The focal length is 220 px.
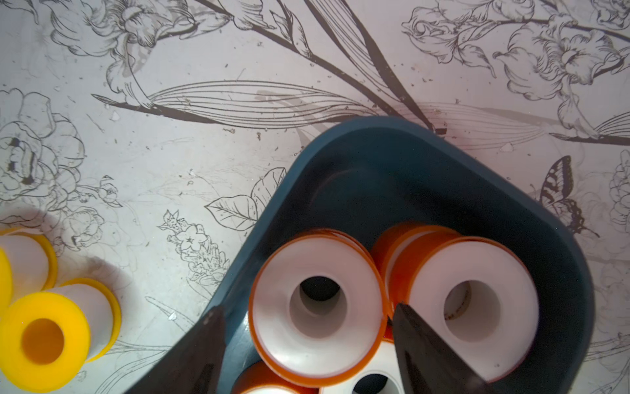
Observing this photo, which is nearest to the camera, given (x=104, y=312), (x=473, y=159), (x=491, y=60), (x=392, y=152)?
(x=473, y=159)

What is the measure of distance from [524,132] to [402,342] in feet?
0.633

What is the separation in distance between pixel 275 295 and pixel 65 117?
207 millimetres

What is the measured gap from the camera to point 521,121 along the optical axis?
0.590 ft

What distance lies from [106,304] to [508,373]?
25.7 cm

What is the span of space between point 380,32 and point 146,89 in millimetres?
190

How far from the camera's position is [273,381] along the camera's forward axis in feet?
0.465

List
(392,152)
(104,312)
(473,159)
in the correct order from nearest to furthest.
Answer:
(473,159)
(392,152)
(104,312)

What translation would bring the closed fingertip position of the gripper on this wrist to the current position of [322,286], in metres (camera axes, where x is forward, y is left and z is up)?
(0.071, -0.009, -0.014)

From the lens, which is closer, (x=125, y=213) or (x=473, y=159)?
(x=473, y=159)

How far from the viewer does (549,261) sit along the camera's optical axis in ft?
0.387

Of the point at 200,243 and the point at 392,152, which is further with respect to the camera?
the point at 200,243

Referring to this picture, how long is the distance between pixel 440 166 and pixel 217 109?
0.161 metres

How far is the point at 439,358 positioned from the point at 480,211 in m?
0.102

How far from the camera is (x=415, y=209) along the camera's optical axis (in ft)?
0.558

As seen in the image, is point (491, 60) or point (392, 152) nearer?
point (392, 152)

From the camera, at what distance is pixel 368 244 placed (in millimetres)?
169

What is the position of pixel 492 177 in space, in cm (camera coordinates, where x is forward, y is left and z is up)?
(10.9, -9.1, 0.8)

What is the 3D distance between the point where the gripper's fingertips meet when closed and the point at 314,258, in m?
0.029

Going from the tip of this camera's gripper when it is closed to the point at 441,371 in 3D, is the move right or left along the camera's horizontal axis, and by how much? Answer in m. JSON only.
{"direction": "right", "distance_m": 0.038}

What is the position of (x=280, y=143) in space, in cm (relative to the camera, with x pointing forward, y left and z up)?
(17.4, 2.3, 3.7)

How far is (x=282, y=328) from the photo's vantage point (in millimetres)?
115

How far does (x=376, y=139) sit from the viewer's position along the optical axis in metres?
0.123

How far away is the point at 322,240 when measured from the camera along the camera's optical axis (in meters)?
0.116

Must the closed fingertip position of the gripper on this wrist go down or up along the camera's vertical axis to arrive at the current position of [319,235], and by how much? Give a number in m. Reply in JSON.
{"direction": "up", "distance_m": 0.030}

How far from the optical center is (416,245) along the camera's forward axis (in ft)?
0.432

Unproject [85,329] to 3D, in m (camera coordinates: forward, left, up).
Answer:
(0.143, 0.145, -0.082)
